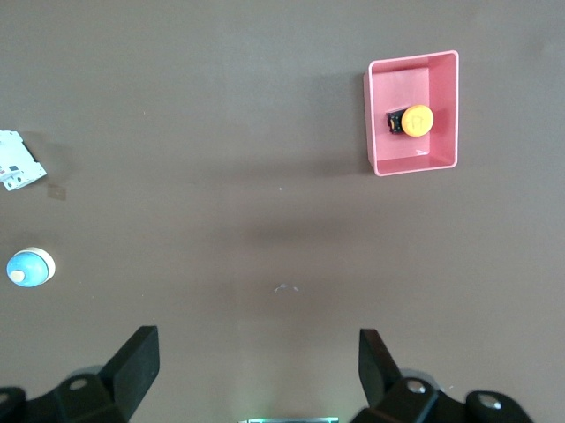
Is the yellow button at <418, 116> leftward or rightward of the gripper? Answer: Right.
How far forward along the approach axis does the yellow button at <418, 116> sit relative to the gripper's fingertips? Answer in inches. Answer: 10.8 in.
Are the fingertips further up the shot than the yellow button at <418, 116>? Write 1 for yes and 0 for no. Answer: 0.
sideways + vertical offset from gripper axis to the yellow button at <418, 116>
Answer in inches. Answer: 7.0 in right, then 5.8 in up.
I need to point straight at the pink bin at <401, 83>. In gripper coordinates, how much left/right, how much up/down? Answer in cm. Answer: 17.9 cm right, then 20.6 cm up.
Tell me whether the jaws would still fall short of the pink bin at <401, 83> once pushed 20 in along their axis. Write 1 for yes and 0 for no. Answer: 0
